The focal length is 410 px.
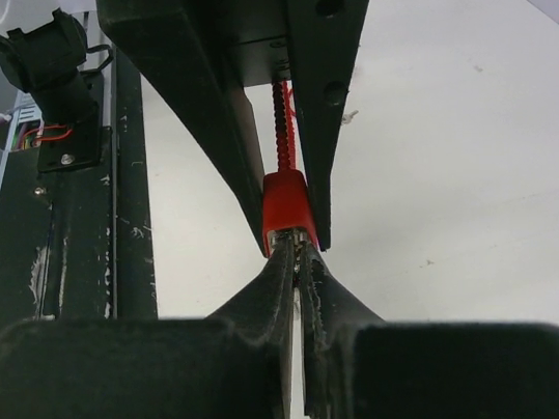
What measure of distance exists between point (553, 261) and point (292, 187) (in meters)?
0.366

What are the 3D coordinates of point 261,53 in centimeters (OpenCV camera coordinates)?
(-0.7, -5.9, 15.1)

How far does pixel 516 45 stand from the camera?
628 mm

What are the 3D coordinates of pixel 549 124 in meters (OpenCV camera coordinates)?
(0.358, -0.112, 0.515)

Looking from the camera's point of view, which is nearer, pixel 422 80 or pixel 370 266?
pixel 370 266

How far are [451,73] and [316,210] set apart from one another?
0.532 m

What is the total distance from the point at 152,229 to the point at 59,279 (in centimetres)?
9.9

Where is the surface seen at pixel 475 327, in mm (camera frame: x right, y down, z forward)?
(17, 10, 34)

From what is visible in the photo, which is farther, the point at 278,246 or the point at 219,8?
the point at 278,246

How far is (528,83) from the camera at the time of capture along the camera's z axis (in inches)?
22.37

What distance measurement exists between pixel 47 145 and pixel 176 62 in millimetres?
484

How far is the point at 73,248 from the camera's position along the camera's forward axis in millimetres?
430

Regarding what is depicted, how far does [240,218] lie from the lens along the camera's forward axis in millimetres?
446

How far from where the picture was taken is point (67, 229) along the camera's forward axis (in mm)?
444

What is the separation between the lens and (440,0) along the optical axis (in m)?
0.722

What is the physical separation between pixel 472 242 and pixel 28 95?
0.618 meters

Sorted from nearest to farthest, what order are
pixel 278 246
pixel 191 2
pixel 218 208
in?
pixel 191 2
pixel 278 246
pixel 218 208

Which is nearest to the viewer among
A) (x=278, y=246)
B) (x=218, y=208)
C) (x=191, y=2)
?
(x=191, y=2)

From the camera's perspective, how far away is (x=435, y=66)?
59.9cm

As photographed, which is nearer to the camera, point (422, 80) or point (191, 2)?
point (191, 2)

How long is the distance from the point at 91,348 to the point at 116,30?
0.086 m

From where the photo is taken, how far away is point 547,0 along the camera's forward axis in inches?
26.53

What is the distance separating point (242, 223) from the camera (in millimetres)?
442
